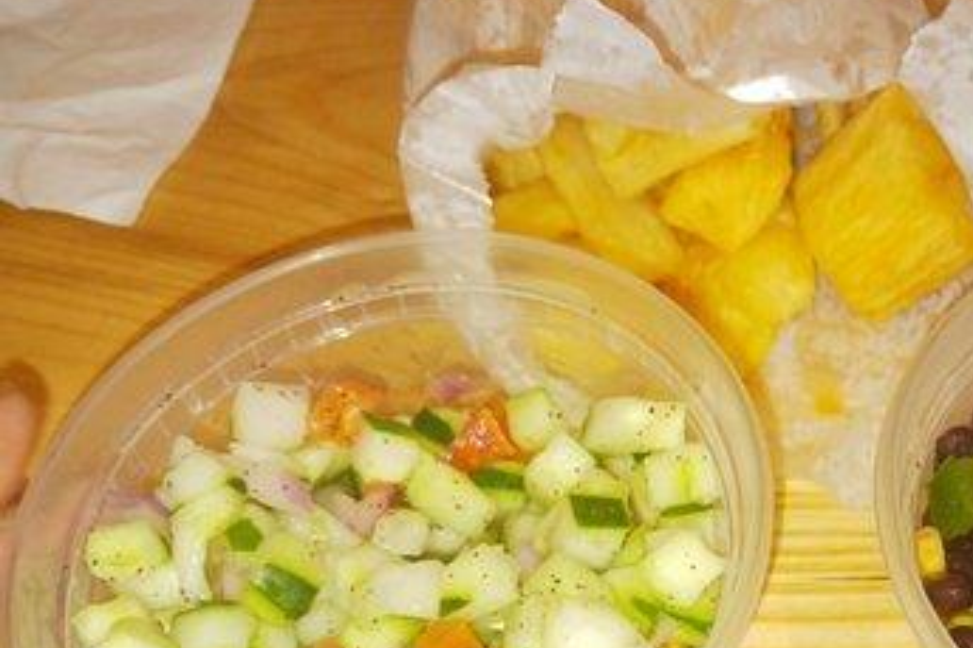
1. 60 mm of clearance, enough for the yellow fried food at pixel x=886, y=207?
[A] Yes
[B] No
A
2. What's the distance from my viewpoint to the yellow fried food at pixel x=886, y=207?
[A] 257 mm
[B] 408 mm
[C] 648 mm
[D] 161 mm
B
